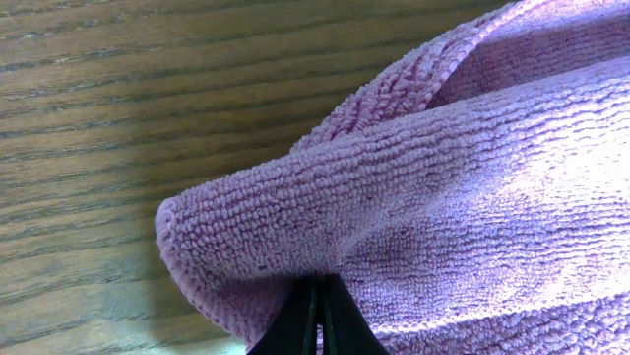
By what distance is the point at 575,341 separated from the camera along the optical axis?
9.5 cm

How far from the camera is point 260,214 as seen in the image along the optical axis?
0.226 feet

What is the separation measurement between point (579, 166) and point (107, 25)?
0.124 metres

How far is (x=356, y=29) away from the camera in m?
0.088

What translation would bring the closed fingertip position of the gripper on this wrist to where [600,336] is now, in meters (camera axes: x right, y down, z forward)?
(0.087, 0.014, 0.001)

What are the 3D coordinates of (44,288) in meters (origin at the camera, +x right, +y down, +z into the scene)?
(-0.074, 0.030, 0.086)

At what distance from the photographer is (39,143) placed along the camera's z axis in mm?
81

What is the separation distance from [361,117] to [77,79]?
0.073m

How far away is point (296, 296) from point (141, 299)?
0.156 ft

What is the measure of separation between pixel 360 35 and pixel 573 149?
0.060 meters

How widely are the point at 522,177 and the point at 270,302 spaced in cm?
6.9

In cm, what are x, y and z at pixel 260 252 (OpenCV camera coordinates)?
(-1.3, 1.7, 7.2)

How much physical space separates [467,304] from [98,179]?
107mm

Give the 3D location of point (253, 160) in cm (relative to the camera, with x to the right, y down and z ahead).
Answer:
(-1.8, -0.5, 8.9)

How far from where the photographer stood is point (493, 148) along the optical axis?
7.2 cm

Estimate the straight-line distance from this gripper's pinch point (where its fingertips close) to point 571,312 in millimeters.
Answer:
78

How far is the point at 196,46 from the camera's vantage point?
83 mm

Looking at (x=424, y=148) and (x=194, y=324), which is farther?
(x=194, y=324)

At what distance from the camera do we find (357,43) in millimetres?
88

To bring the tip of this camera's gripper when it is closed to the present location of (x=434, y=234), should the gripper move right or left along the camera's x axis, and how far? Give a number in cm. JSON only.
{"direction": "right", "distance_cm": 3.2}

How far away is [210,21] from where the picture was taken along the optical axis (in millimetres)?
82

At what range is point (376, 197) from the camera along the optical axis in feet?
0.239
